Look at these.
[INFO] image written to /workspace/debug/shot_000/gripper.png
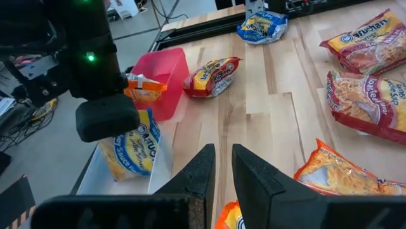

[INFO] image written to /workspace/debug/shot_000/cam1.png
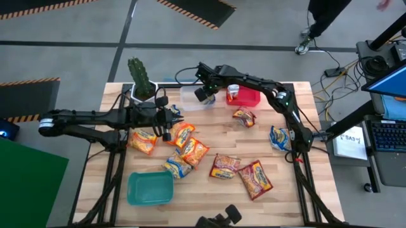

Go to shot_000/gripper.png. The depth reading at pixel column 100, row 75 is 230 mm.
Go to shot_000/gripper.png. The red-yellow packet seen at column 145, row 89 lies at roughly 382 mm from the camera.
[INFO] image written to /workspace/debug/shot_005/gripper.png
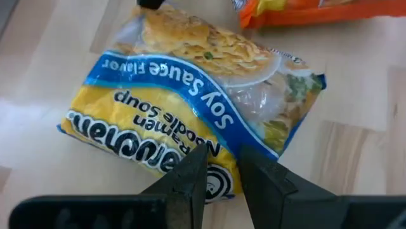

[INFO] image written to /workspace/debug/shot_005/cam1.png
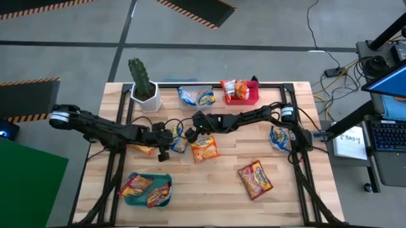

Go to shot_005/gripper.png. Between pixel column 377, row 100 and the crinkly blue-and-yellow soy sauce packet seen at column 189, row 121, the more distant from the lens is pixel column 377, row 100.
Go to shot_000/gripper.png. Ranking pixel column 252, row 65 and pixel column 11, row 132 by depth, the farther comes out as pixel column 11, row 132.
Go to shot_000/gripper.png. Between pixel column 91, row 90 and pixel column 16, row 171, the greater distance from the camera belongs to pixel column 16, row 171.
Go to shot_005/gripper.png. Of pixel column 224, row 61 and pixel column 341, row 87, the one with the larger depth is pixel column 341, row 87.
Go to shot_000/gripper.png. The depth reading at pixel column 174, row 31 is 693 mm.
